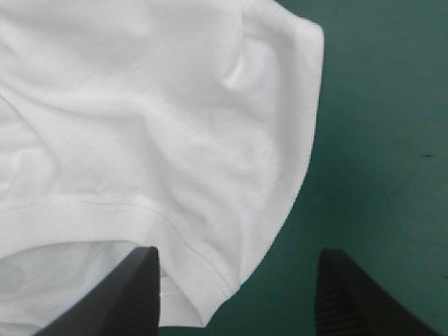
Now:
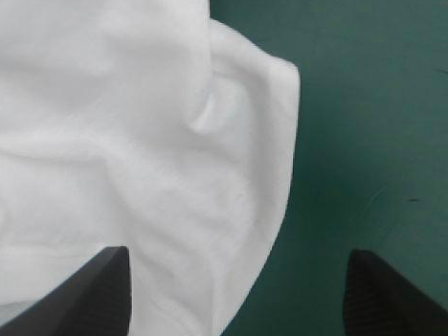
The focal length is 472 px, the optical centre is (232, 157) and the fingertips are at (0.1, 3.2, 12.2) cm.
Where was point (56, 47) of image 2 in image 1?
[102, 9]
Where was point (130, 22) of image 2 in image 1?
out of view
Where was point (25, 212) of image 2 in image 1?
[72, 163]
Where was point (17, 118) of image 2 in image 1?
[66, 76]
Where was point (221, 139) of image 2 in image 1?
[250, 97]
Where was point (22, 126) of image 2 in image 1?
[70, 84]
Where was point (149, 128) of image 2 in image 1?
[184, 88]
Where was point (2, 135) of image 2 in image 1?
[52, 92]
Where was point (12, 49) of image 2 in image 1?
[63, 10]
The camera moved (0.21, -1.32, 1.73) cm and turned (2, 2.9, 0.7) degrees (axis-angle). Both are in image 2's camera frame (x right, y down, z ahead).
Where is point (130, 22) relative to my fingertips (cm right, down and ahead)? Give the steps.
Same point in image 1: out of view, so can't triangulate
Depth ≈ 20.4 cm
Right of the camera = (x − centre x) × depth ÷ focal length = (130 − 232) × 20.4 ÷ 472 = -4.4 cm
Down from the camera = (y − centre y) × depth ÷ focal length = (22 − 157) × 20.4 ÷ 472 = -5.8 cm
Offset = (right, down, depth) − fingertips = (-4.4, -5.8, 20.4) − (0.1, 3.2, 12.2) = (-4.5, -9.0, 8.2) cm
Is that point where the fingertips would close? no
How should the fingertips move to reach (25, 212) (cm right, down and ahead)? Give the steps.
Same point in image 1: (72, 163)
Lens distortion: small
Without the rotation = (72, 163) rotated by (-2, -2.9, -0.7) degrees = (45, 182)
Shift in y = 182 − 212 = -30 px
Pixels from centre = 182 − 157 = 25 px
Depth = (focal length × move down − pixels from centre × move ahead) ÷ shift = (472 × (-1.32) − 25 × 1.73) ÷ (-30) = (-623.04 − 43.25) ÷ (-30) = -666.29 ÷ (-30) = 22.2 cm
Right of the camera = (x − centre x) × depth ÷ focal length = (25 − 232) × 22.2 ÷ 472 = -9.7 cm
Down from the camera = (y − centre y) × depth ÷ focal length = (212 − 157) × 22.2 ÷ 472 = 2.6 cm
Offset = (right, down, depth) − fingertips = (-9.7, 2.6, 22.2) − (0.1, 3.2, 12.2) = (-9.8, -0.6, 10.0) cm
Is that point where the fingertips would close? no
